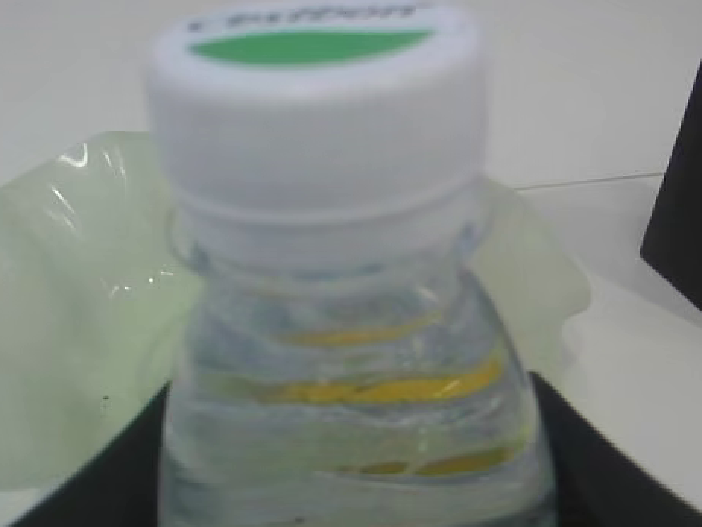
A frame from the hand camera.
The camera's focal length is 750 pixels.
[request] Judging by depth only, is the point at column 180, row 187 nearer to the viewer than the point at column 497, row 301?
(a) Yes
(b) No
[reply] (b) No
[request] Let me know the depth of the point at column 94, row 485.
(a) 0.059 m
(b) 0.124 m
(c) 0.085 m
(d) 0.041 m
[reply] (c) 0.085 m
[request] What is the distance between the camera and the point at column 154, row 275?
(a) 0.487 m
(b) 0.315 m
(c) 0.752 m
(d) 1.163 m
[reply] (b) 0.315 m
[request] How much distance separates the camera from the point at column 663, row 333?
(a) 0.491 m
(b) 0.319 m
(c) 0.756 m
[reply] (b) 0.319 m
[request] please estimate depth for the point at column 61, row 170
(a) 0.500 m
(b) 0.301 m
[reply] (b) 0.301 m
